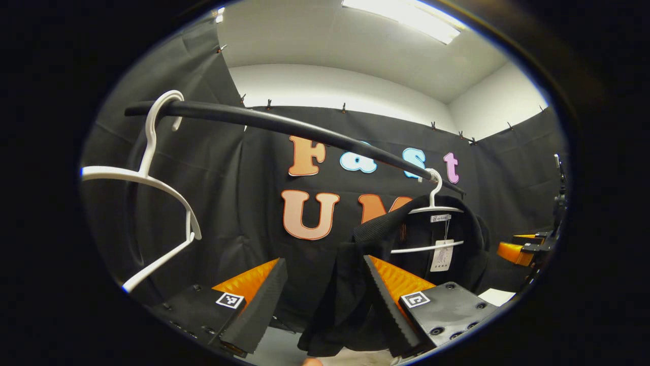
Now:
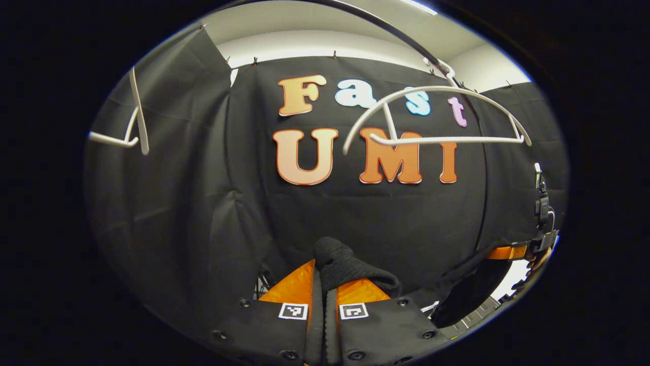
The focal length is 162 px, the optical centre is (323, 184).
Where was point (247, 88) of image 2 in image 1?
[259, 135]
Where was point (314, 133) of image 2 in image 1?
[318, 196]
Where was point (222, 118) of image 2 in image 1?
[235, 166]
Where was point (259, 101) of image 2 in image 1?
[270, 153]
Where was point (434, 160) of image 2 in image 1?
hidden
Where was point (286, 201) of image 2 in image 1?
[288, 250]
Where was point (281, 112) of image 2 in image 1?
[290, 171]
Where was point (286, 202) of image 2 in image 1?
[288, 251]
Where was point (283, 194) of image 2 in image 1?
[286, 244]
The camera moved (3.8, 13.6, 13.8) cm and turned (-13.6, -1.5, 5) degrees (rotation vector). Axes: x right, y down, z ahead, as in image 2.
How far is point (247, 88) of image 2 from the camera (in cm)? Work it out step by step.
Same point in image 1: (259, 135)
Lens distortion: too large to triangulate
Depth by eye ≈ 82.2 cm
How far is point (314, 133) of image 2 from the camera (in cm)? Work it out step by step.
Same point in image 1: (318, 196)
Lens distortion: too large to triangulate
Depth by eye ≈ 75.2 cm
